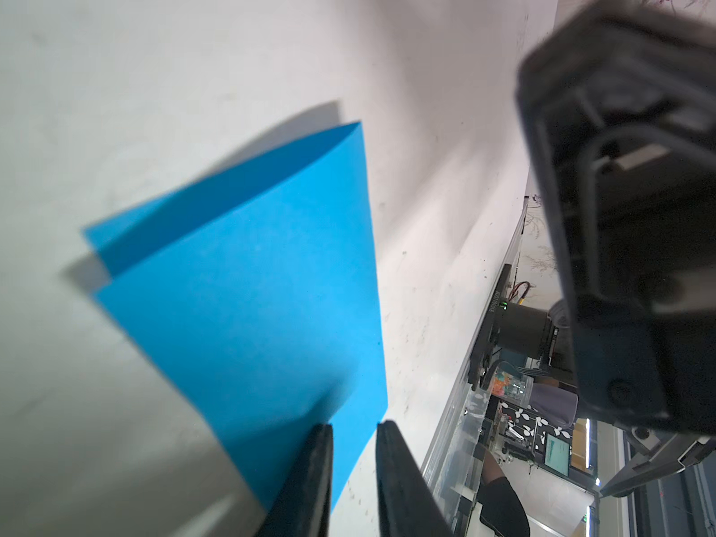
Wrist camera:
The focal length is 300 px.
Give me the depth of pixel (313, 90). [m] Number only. 0.060
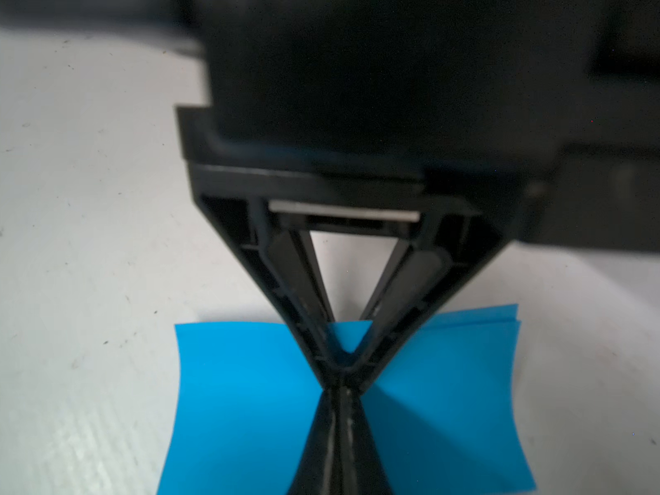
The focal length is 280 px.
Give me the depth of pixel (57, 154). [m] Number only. 0.155
